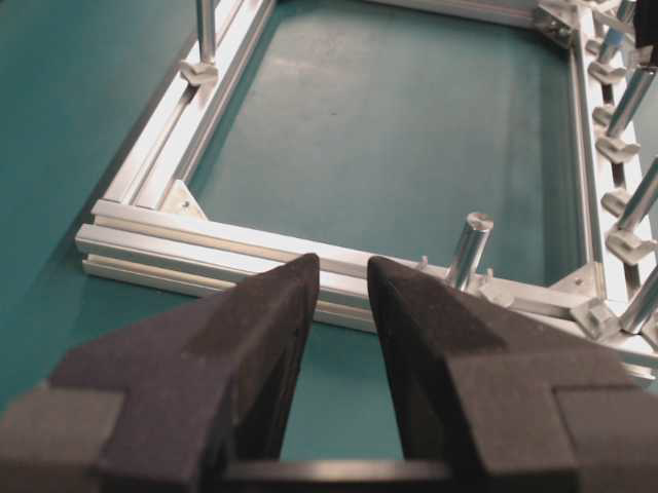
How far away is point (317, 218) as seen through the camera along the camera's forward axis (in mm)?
397

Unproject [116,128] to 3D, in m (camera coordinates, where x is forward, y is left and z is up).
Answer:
(0.436, 0.134, 0.076)

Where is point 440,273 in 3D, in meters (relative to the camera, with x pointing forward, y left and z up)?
(0.335, -0.063, -0.016)

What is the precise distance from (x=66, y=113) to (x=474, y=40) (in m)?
0.32

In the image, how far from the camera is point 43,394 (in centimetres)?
7.2

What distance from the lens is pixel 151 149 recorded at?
0.39 metres

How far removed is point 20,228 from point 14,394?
107 millimetres

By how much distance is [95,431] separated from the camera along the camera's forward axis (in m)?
0.07

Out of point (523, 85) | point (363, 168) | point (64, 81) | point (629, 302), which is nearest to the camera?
point (629, 302)

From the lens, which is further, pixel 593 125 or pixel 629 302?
pixel 593 125

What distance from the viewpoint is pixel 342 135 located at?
0.45 m

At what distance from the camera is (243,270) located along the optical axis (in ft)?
1.09

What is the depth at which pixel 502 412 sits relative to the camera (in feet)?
0.23

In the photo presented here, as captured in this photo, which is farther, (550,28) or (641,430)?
(550,28)

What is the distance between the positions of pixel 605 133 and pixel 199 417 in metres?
0.41

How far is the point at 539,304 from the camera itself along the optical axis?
1.088 feet

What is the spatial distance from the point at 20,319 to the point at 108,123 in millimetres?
158

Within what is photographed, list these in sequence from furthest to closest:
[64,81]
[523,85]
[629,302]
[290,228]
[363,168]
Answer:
[523,85] > [64,81] > [363,168] > [290,228] > [629,302]

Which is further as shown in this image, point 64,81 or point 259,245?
point 64,81

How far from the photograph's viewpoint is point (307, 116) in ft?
1.50

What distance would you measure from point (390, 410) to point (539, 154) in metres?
0.23

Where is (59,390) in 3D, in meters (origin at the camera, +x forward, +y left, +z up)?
(0.073, 0.029, -0.017)

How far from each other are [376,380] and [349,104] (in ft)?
0.72
